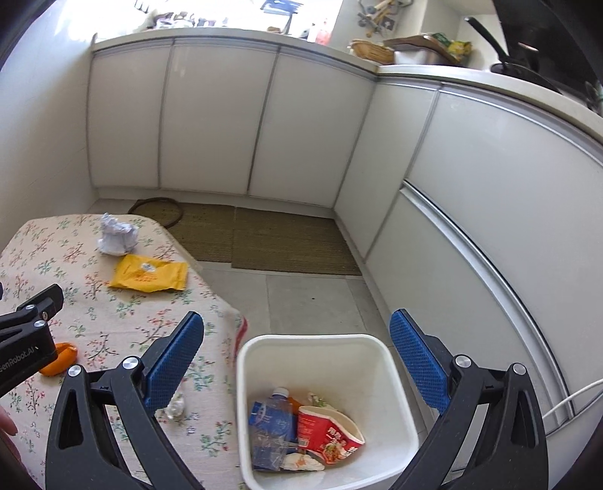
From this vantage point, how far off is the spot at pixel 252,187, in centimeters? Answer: approximately 95.2 cm
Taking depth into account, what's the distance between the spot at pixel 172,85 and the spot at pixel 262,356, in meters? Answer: approximately 0.911 m
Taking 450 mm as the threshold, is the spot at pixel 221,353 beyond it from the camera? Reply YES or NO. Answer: NO
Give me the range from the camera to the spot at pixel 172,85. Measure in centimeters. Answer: approximately 60.5 cm
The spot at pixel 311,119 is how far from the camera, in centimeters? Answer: approximately 80.1 cm
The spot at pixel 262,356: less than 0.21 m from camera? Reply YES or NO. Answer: NO
